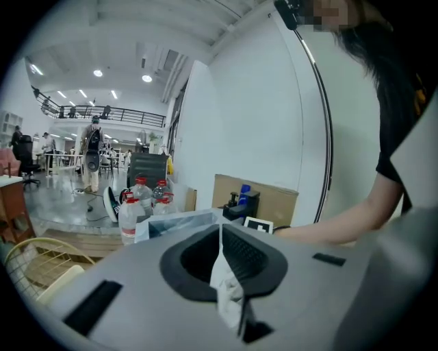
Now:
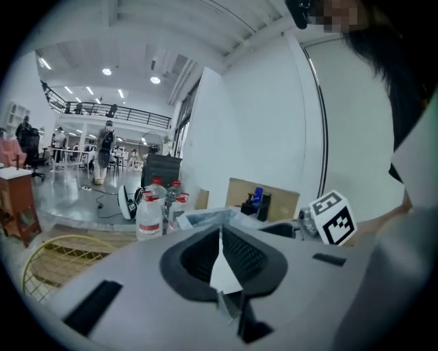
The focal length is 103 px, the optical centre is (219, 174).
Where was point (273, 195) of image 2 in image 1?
[262, 195]
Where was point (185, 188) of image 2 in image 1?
[173, 188]
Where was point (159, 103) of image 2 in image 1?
[153, 102]
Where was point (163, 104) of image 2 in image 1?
[157, 102]
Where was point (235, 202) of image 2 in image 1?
[219, 203]
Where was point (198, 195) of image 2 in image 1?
[186, 194]
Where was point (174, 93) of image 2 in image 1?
[167, 91]
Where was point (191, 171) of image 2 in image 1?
[181, 169]
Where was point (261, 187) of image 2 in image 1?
[248, 184]
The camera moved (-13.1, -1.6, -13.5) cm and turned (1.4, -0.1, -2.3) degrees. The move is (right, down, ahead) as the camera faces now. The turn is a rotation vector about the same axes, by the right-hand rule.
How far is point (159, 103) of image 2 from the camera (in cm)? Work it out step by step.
Same point in image 1: (153, 102)
Lens distortion: too large to triangulate
Depth by eye: about 509.7 cm
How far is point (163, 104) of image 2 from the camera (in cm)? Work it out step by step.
Same point in image 1: (157, 102)
Lens distortion: too large to triangulate
Depth by eye: about 524.7 cm
